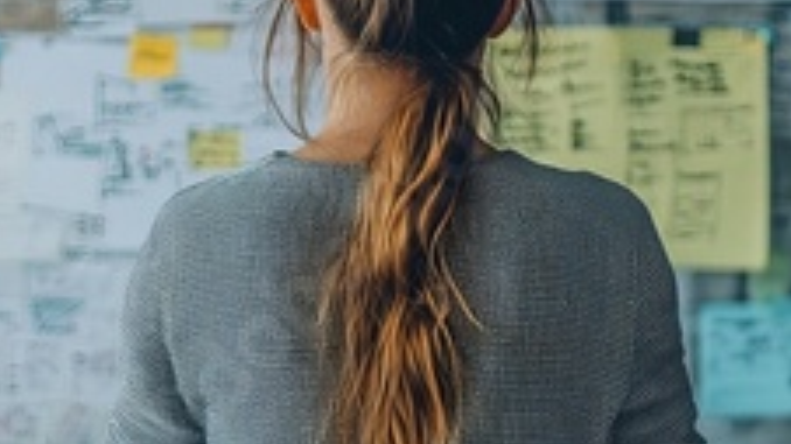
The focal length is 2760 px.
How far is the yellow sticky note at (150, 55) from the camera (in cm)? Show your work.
Endpoints: (128, 55), (178, 55)
Physical span ≈ 6.9 cm
Span in pixels = 178 − 128 = 50 px
Depth = focal length × physical span / span in pixels = 2760 × 6.9 / 50 = 380.9 cm
